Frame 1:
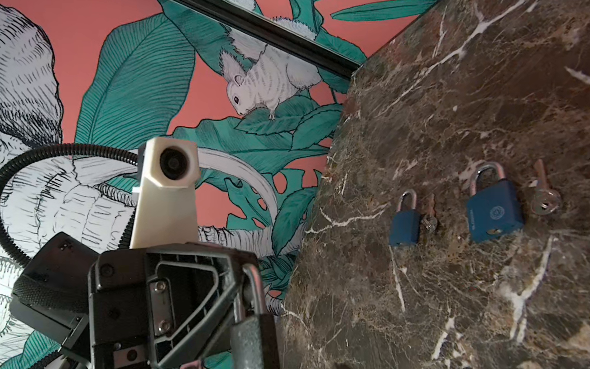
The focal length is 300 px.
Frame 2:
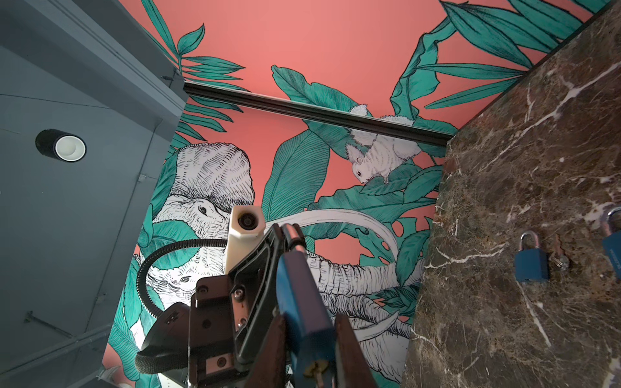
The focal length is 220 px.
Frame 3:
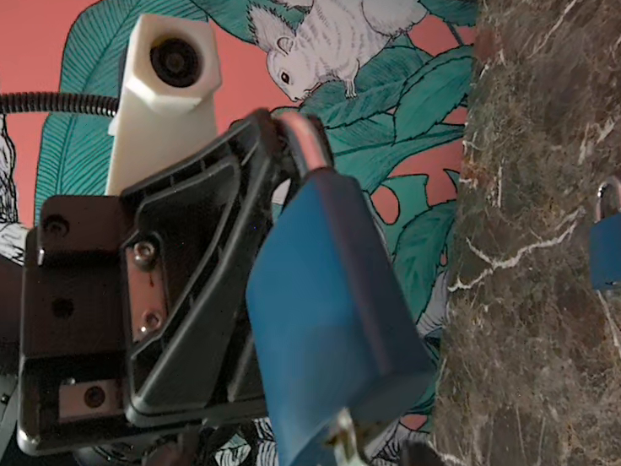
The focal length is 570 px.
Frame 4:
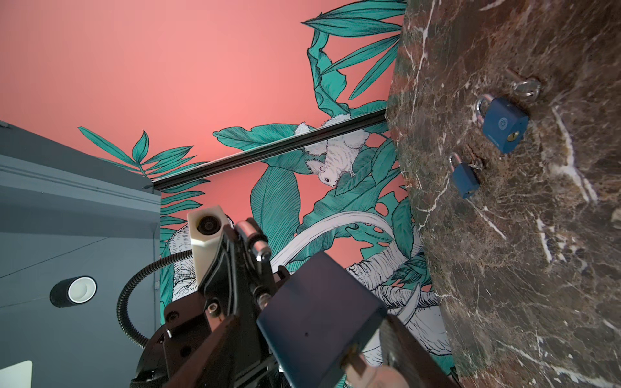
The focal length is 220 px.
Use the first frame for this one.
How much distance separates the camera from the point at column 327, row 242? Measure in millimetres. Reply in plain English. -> It's about 548 mm away.
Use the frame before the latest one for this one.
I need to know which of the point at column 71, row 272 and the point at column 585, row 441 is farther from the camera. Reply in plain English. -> Probably the point at column 585, row 441.
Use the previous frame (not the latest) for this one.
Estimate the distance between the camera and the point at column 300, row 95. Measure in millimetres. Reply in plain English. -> Roughly 734 mm.
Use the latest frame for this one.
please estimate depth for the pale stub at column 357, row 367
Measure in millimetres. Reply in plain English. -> Somewhere near 78 mm.
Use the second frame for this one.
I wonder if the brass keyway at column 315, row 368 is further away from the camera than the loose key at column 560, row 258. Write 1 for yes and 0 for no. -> 0
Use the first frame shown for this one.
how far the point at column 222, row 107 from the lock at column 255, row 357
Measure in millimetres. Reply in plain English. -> Around 639 mm, point to point.
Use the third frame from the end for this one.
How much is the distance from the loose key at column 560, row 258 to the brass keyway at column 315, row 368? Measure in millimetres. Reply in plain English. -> About 334 mm apart.
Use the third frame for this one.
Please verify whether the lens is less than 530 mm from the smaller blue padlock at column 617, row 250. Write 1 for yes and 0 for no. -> 1
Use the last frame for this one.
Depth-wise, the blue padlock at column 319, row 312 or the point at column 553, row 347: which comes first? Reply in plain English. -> The blue padlock at column 319, row 312 sits closer.
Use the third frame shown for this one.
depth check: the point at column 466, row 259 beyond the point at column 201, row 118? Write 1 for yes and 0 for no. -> 1
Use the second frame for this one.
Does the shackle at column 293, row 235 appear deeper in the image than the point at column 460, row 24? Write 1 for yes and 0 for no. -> 0
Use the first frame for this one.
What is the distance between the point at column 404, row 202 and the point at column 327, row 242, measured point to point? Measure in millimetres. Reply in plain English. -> Looks like 197 mm.
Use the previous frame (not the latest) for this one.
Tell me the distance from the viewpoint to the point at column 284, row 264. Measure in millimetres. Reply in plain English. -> Maybe 115 mm.
